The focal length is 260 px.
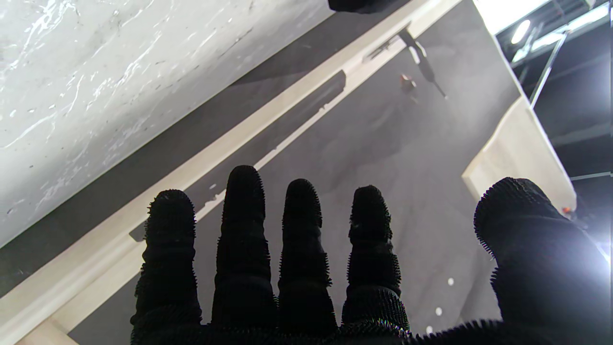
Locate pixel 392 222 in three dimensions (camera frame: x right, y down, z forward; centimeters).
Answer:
(23.7, 12.2, 68.5)

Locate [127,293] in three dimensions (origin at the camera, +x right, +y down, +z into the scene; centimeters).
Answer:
(-28.2, 19.0, 41.8)

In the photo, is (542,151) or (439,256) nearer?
(439,256)

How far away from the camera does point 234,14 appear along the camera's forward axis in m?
0.331

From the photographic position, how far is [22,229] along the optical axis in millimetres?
366

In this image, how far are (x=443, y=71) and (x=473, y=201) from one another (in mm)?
421

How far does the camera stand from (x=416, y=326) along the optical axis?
25.79 inches

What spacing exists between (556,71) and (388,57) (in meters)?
3.636

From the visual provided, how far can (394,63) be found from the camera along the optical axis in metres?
0.764

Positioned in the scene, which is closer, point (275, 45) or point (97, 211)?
point (97, 211)

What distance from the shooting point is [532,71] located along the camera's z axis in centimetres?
305.7

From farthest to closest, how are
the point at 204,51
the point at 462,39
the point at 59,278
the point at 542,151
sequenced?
1. the point at 542,151
2. the point at 462,39
3. the point at 59,278
4. the point at 204,51

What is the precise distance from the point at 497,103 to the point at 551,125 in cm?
308.8

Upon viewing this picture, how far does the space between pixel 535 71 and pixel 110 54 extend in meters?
4.202

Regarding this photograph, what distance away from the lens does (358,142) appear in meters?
0.680

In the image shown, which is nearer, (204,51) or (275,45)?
(204,51)

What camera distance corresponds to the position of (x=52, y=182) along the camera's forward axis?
331 millimetres

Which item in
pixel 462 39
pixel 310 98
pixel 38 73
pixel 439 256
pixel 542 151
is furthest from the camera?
pixel 542 151

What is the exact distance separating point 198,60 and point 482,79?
3.160 feet

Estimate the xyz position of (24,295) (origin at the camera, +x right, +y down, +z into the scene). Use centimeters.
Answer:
(-39.5, 17.1, 36.2)

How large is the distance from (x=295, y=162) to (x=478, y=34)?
2.810ft

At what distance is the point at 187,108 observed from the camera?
0.478 m

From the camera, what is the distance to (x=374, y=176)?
0.684 meters
